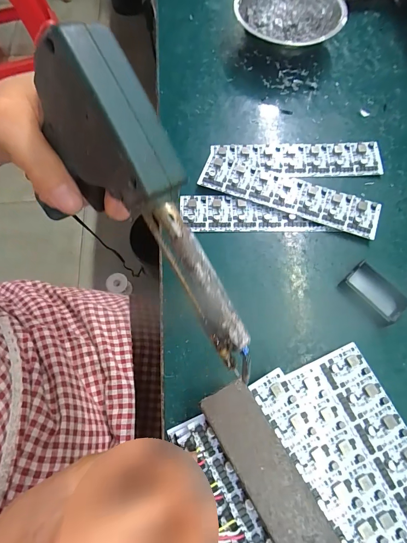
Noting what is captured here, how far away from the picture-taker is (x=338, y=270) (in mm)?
291

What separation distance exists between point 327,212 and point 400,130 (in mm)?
140

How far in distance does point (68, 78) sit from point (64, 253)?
40.50 inches

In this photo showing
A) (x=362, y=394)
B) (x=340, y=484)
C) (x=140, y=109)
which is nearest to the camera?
(x=140, y=109)

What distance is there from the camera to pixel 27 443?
26.1cm

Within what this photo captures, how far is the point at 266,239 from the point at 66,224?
3.068 ft

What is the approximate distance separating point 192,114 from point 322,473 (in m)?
0.359

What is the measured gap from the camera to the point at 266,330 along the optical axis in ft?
0.890

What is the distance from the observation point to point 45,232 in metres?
1.081

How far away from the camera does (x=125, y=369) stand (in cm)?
35.4

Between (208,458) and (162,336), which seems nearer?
(208,458)

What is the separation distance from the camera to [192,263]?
15.2cm

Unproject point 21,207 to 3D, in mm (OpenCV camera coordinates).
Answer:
(-648, -226, 1119)

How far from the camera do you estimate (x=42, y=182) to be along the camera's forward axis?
0.574 ft

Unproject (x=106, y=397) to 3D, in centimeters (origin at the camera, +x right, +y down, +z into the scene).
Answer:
(-10.4, 13.5, 33.9)

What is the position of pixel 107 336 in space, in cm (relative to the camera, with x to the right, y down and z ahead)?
(-11.2, 7.6, 36.7)

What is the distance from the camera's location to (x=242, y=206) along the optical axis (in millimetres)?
311

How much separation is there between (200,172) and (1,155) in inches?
6.77

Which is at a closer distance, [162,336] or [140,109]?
[140,109]

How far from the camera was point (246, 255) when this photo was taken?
29.5 centimetres

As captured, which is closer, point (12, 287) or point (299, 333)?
point (299, 333)

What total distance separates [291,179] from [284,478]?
0.254 m

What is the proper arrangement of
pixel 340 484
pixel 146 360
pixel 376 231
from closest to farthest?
pixel 340 484, pixel 376 231, pixel 146 360
